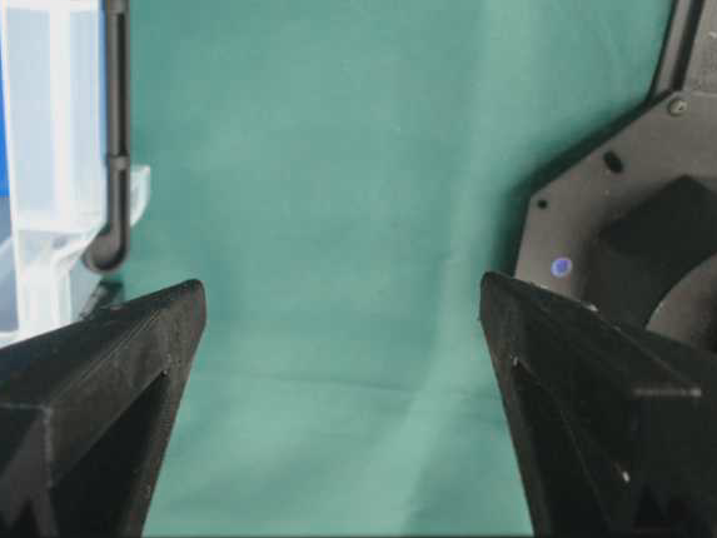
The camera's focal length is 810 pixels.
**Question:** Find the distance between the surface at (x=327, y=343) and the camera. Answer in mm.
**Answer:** 466 mm

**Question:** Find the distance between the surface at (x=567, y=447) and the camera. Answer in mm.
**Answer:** 125 mm

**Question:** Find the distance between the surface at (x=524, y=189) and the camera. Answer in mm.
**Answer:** 433 mm

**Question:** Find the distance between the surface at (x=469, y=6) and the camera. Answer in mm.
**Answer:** 399 mm

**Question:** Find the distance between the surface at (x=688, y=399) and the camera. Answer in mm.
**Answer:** 92 mm

